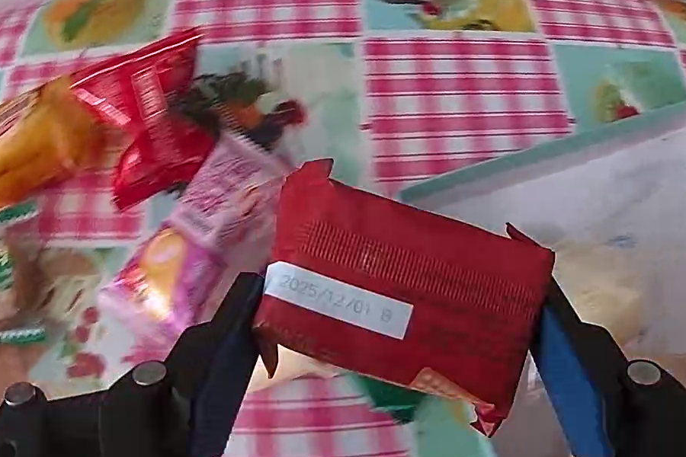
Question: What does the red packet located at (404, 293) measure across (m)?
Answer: Roughly 0.040 m.

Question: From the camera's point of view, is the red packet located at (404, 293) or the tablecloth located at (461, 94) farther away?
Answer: The farther one is the tablecloth.

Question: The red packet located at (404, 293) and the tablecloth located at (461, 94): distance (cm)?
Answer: 19.8 cm or so.

